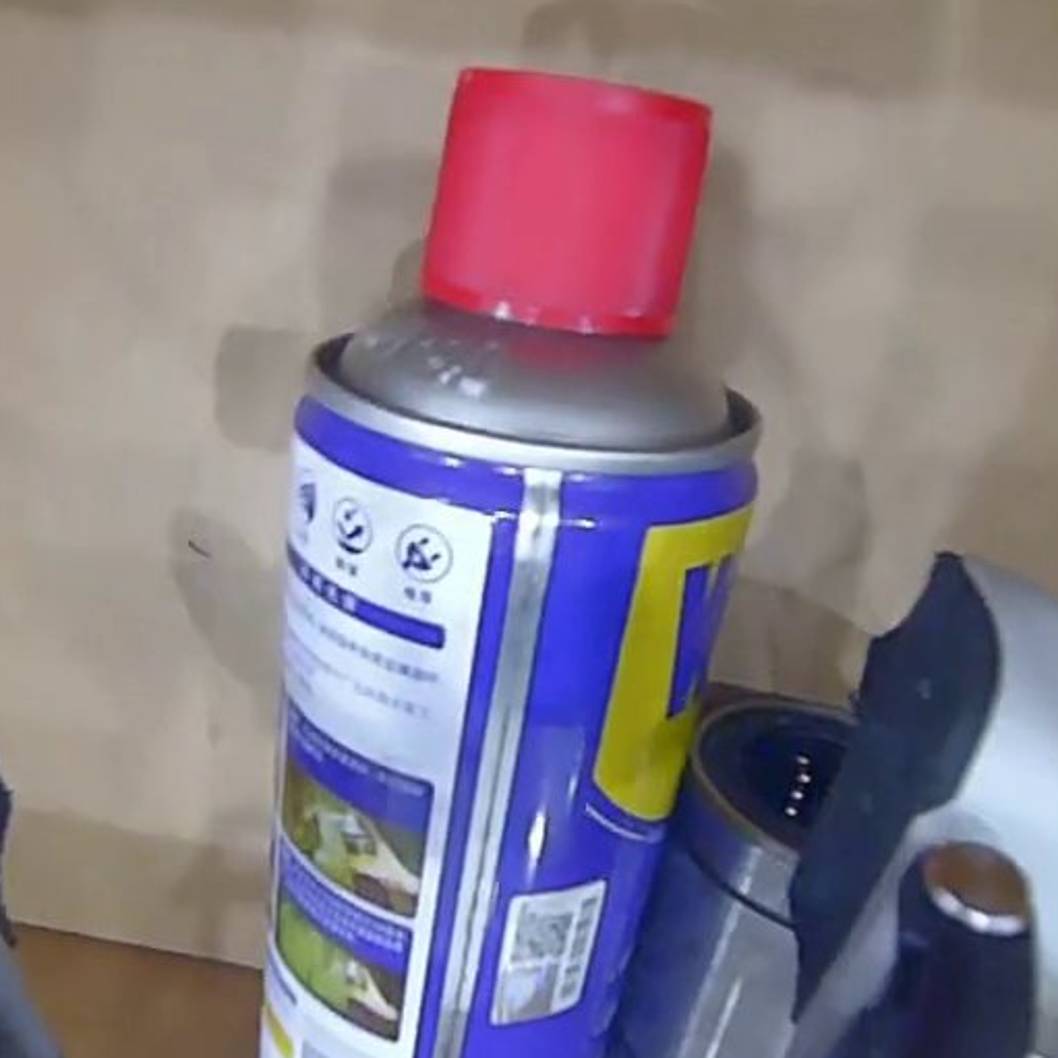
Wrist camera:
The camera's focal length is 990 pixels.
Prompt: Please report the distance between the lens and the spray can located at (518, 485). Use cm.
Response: It's about 10.7 cm away.

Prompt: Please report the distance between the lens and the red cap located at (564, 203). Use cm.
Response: It's about 10.7 cm away.

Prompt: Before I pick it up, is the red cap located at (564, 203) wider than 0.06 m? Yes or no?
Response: No.

